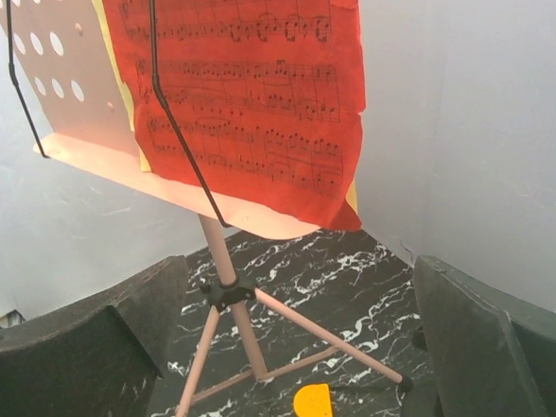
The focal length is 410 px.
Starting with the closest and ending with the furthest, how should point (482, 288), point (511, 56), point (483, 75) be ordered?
point (482, 288) < point (511, 56) < point (483, 75)

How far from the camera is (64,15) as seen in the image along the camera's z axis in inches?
13.35

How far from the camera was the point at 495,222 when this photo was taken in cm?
58.4

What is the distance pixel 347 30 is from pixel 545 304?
56.2 centimetres

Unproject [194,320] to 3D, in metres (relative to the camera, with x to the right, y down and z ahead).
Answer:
(-0.160, 0.216, 0.804)

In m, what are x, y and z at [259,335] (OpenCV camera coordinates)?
(-0.032, 0.231, 0.748)

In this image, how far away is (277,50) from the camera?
0.211 metres

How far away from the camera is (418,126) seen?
2.131ft

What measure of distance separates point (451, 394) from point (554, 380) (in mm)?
52

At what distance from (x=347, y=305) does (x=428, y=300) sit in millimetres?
665

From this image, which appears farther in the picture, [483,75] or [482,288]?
[483,75]

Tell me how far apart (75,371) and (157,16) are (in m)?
0.240

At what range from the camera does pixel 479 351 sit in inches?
3.54

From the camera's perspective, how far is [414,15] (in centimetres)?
56.6

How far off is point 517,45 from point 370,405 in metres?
0.528

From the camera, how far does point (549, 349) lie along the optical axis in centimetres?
6.4

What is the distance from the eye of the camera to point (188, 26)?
0.810 feet

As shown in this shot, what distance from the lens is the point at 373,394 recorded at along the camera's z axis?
62.2 cm

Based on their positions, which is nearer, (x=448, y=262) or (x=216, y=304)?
(x=216, y=304)

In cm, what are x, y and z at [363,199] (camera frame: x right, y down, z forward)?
(19.0, -1.9, 89.5)

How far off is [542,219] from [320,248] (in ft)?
1.552

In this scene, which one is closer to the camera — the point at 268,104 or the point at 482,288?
the point at 482,288

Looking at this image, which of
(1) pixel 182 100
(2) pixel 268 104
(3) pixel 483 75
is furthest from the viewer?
(3) pixel 483 75
